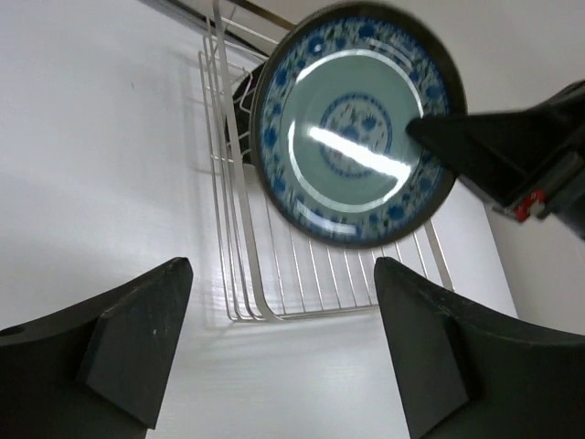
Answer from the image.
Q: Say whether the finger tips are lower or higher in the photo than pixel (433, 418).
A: higher
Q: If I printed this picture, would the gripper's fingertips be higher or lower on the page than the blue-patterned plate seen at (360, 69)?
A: lower
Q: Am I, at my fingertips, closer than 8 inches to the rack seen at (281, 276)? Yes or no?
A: no
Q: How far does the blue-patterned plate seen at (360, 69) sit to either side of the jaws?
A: 1.9 inches right
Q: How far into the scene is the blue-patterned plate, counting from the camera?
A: about 9.1 inches
